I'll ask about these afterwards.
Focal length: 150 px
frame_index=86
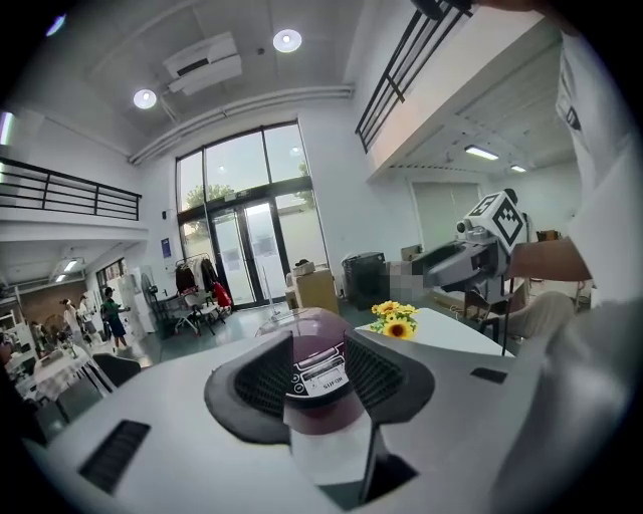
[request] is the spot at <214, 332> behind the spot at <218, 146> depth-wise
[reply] nope
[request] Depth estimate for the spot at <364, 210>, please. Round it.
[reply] ~3.2 m
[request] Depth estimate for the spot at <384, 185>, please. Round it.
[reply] ~3.2 m
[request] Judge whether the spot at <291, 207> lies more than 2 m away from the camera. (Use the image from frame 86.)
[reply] yep
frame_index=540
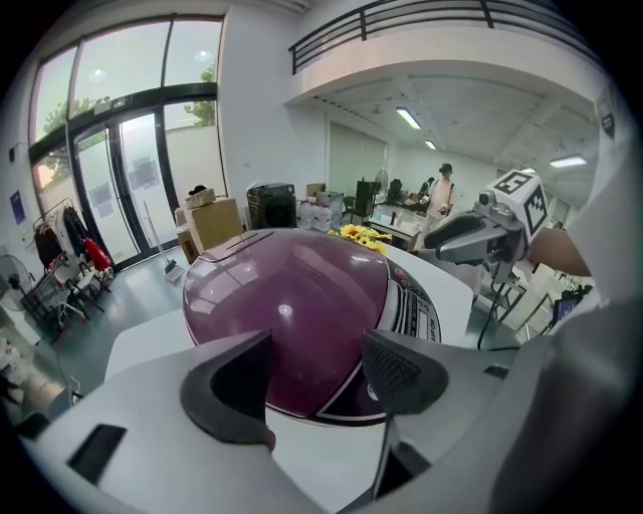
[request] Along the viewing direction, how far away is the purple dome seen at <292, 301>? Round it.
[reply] ~0.1 m
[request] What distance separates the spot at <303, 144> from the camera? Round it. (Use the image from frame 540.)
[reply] ~2.8 m
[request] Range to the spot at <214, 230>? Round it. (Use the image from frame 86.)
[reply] ~3.2 m
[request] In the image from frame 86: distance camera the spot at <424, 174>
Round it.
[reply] ~3.2 m
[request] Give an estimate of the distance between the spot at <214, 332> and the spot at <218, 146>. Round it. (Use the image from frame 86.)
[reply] ~4.5 m
